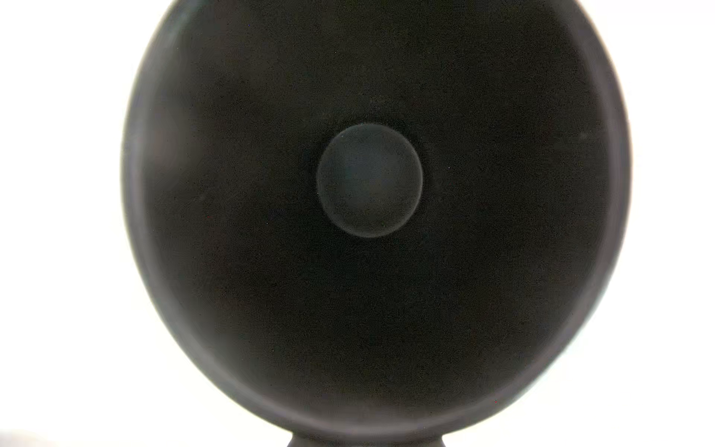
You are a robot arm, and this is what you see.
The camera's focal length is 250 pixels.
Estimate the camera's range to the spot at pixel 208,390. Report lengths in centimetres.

about 16.2 cm

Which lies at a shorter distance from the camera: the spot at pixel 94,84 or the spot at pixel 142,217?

the spot at pixel 142,217

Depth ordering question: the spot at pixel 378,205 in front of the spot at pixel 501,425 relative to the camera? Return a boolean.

true

